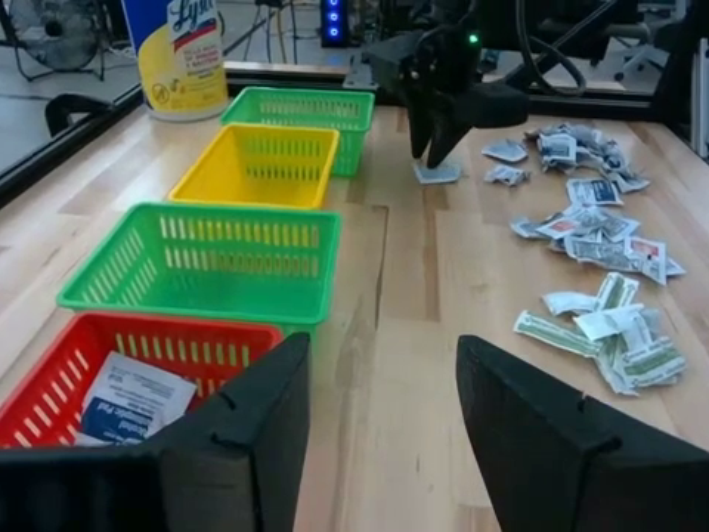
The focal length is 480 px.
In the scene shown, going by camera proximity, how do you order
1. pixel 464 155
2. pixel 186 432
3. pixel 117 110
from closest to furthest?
pixel 186 432 → pixel 464 155 → pixel 117 110

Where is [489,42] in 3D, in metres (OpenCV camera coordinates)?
(0.120, -0.200, 0.429)

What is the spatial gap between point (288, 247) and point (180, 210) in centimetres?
8.2

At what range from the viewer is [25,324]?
323 millimetres

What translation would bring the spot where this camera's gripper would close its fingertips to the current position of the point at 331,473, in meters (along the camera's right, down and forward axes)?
(-0.020, 0.087, 0.136)

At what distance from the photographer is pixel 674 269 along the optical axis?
15.32 inches

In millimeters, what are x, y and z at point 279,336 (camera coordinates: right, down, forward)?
(-39, 36, 247)

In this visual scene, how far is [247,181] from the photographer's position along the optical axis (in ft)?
1.58

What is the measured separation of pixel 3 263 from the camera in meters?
0.37

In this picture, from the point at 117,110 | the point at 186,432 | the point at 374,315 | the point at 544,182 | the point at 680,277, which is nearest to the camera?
the point at 186,432

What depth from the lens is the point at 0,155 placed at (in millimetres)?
2430

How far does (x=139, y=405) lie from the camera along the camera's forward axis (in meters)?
0.25

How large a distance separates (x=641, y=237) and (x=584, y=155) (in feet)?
0.46

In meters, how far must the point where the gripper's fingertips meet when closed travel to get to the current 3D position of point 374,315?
0.23

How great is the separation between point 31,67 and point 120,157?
400.8cm

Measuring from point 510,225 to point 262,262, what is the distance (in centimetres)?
23.0

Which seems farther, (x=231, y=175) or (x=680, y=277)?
(x=231, y=175)

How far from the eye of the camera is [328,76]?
0.73 meters

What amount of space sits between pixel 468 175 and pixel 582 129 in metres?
0.18

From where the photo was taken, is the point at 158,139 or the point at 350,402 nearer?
the point at 350,402

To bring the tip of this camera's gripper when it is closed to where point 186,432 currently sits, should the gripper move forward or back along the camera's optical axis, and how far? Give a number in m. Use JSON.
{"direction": "back", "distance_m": 0.048}

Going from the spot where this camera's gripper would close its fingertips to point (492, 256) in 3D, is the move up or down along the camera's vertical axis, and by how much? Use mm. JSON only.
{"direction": "up", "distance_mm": 28}

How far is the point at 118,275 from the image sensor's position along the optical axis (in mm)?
313

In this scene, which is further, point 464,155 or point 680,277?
point 464,155

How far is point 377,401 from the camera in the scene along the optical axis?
283 millimetres

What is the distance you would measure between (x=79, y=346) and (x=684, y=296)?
0.42 m

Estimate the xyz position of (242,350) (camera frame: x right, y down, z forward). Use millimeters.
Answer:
(-60, 45, 253)
